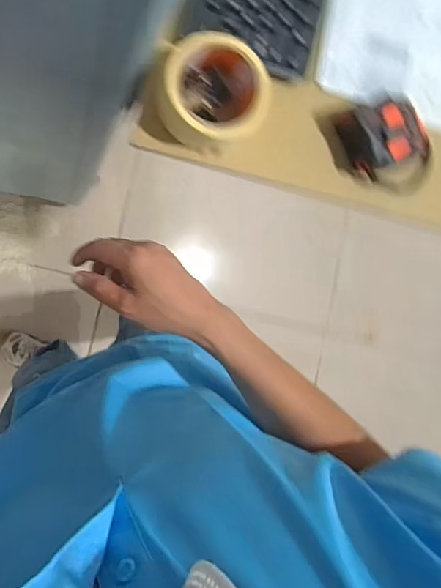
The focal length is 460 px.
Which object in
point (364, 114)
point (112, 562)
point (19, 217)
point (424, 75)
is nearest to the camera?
point (112, 562)

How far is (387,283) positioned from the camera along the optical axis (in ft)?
5.734

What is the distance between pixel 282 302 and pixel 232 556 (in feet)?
4.952

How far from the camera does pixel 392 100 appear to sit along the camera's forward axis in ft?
1.588

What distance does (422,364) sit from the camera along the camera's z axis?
179.0 centimetres

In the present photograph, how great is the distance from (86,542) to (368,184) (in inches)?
16.48

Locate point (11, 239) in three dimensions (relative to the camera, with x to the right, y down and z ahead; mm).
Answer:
(-665, -179, 1331)

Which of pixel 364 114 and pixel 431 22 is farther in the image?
pixel 431 22

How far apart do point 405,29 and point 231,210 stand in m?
1.206

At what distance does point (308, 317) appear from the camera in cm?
170.7

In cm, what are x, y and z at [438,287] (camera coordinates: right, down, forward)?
(75.9, -5.1, 182.9)

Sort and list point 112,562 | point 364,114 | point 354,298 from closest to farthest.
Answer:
point 112,562
point 364,114
point 354,298

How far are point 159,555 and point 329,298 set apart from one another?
150.7 cm

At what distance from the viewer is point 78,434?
37.9 centimetres

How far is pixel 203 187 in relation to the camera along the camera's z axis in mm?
1676

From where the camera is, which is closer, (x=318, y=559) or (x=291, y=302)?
(x=318, y=559)

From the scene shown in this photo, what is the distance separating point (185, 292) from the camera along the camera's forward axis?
425 millimetres

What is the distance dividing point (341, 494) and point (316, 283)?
1430 mm

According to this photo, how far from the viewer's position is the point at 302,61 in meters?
0.457

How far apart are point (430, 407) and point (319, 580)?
5.725ft

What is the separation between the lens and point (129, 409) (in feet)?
1.319

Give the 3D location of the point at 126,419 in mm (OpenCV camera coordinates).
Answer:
(-82, 100, 386)

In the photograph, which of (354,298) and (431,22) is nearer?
(431,22)
